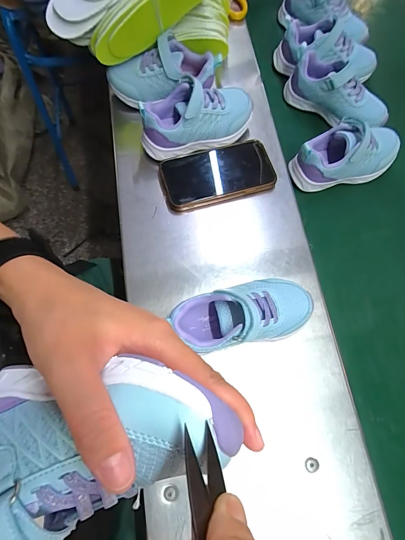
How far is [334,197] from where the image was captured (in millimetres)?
453

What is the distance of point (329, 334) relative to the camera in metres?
0.366

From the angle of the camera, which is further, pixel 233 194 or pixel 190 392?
pixel 233 194

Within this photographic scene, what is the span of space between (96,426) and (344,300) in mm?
371

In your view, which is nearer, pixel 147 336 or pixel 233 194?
pixel 147 336

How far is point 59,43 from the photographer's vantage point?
1.155 m

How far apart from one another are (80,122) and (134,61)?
1.002 meters

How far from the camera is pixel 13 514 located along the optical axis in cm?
13.1

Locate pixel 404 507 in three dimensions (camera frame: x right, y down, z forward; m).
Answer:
(0.220, 0.258, 0.331)

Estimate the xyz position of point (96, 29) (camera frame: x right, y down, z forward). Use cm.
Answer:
(-12.8, -29.2, 37.0)

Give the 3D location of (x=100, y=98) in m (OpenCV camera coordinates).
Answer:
(-0.400, -0.668, 1.191)

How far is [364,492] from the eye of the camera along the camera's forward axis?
317mm

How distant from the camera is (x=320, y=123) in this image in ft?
1.709

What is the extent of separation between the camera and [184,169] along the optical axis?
44.4 cm

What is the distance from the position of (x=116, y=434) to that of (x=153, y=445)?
0.017 meters

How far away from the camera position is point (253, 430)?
0.157 m

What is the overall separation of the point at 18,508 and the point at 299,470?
0.282 meters

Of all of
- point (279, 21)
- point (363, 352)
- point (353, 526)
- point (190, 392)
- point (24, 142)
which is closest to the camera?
point (190, 392)

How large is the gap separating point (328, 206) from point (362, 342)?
195 mm

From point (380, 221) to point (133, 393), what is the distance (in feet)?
1.423

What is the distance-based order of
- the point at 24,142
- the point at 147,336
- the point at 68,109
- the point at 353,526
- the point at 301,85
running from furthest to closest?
the point at 68,109 → the point at 24,142 → the point at 301,85 → the point at 353,526 → the point at 147,336

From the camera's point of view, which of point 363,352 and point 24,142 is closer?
point 363,352

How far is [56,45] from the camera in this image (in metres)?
1.156
